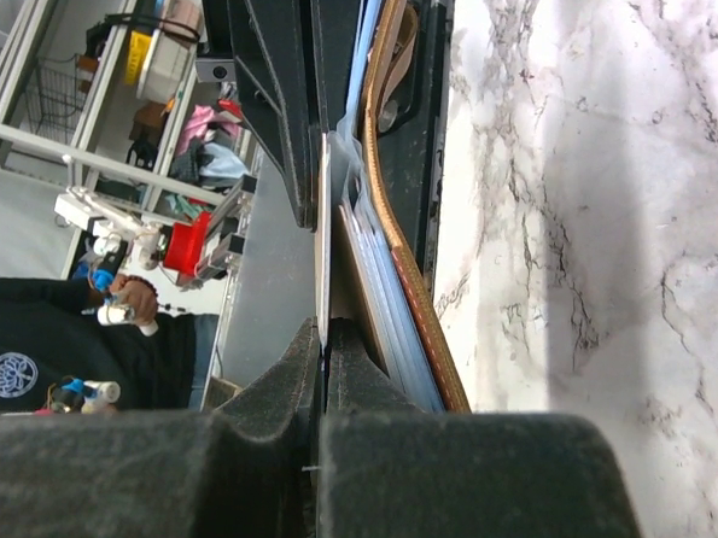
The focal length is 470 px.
**Question:** depth check: the spot at pixel column 264, row 50 vs the spot at pixel column 112, row 70, which is farther
**Answer:** the spot at pixel column 112, row 70

**Question:** Could you estimate how far the spot at pixel column 654, row 299 is from the camera?
**Answer:** approximately 18.8 cm

**Question:** how far apart the spot at pixel column 678, row 169 and the spot at pixel column 654, row 299
**Answer:** approximately 5.5 cm

